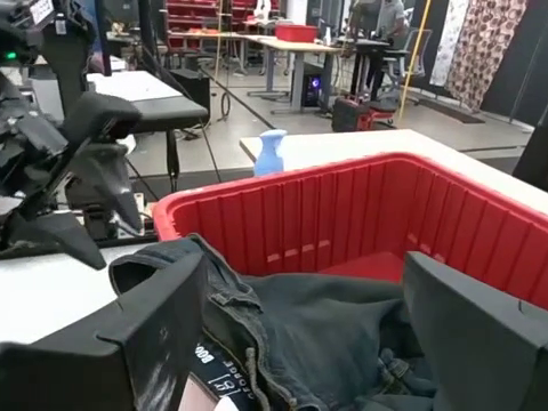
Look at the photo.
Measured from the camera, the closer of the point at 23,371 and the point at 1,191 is the point at 23,371.
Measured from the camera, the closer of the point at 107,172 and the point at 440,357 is the point at 440,357.
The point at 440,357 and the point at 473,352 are 0.6 inches apart.
